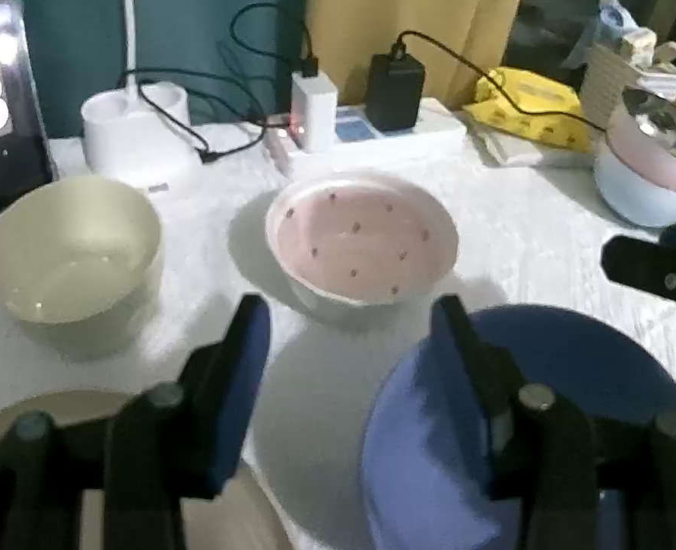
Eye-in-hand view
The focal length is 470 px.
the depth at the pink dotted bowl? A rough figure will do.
340 mm.
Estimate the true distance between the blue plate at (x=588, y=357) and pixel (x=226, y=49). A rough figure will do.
381 mm.
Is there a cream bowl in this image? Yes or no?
Yes.
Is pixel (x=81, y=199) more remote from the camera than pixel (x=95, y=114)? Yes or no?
No.
